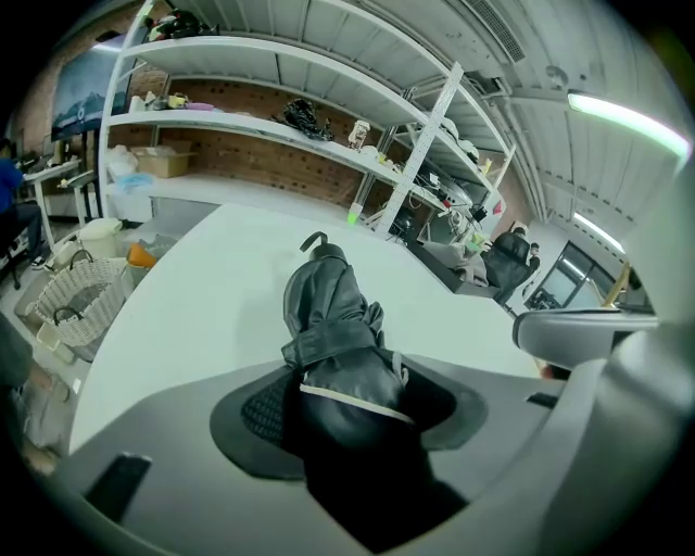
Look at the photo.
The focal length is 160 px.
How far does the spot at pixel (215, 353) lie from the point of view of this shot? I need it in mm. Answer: 88 millimeters, roughly.
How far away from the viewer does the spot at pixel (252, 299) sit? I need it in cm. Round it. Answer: It's about 14 centimeters away.
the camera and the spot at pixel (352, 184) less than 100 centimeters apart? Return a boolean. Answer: false
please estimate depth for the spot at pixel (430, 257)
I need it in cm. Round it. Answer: Estimated at 41 centimeters.
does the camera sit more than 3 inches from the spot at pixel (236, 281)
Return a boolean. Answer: true
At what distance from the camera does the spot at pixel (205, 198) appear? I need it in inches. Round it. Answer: About 27 inches.
